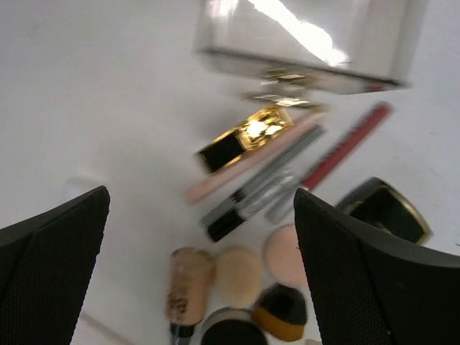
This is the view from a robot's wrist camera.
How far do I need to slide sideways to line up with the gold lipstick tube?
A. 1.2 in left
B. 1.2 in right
B. 1.2 in right
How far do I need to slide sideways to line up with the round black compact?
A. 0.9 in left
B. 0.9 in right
B. 0.9 in right
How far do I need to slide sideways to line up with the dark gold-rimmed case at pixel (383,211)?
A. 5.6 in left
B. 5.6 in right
B. 5.6 in right
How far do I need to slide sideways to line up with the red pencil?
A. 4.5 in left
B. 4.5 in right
B. 4.5 in right
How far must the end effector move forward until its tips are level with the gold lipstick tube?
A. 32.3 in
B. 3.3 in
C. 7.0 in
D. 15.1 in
B. 3.3 in
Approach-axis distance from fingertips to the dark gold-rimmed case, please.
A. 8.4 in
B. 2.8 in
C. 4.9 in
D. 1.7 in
D. 1.7 in
